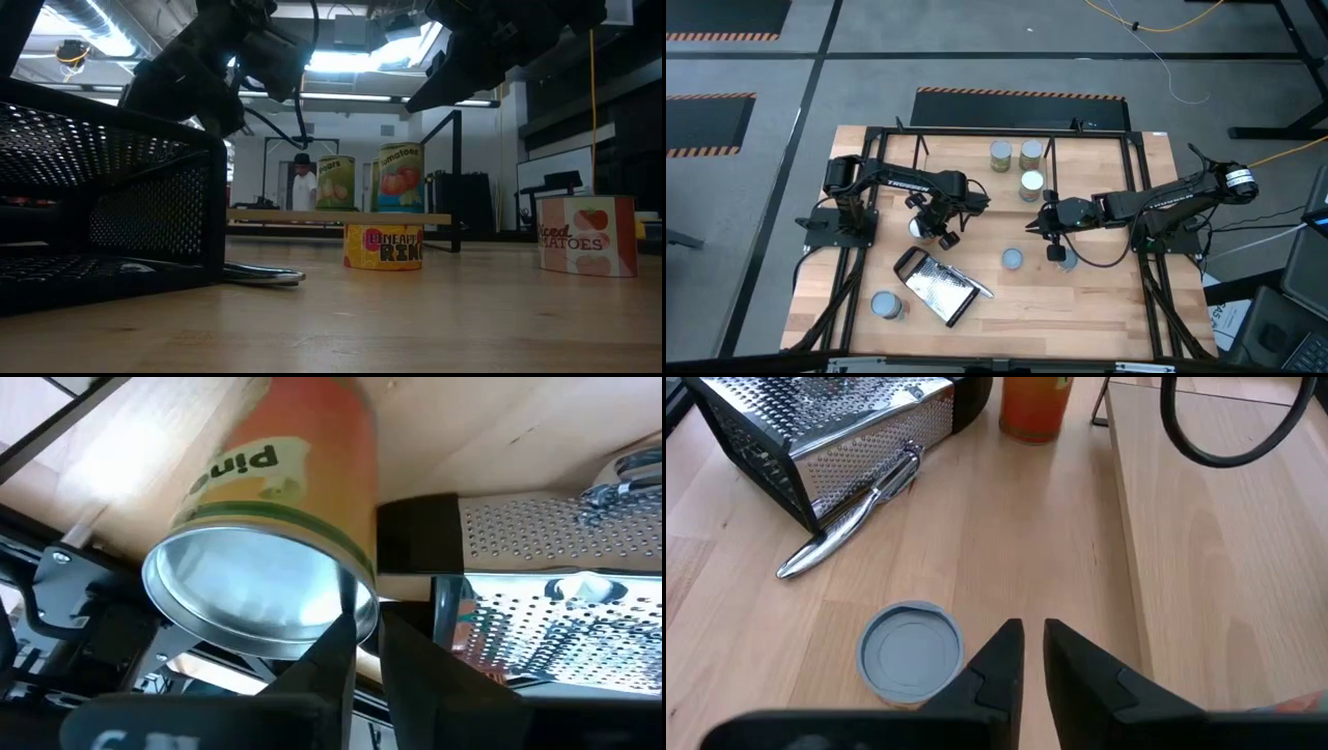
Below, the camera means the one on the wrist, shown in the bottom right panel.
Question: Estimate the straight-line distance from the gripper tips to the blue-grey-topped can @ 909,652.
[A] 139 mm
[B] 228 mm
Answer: A

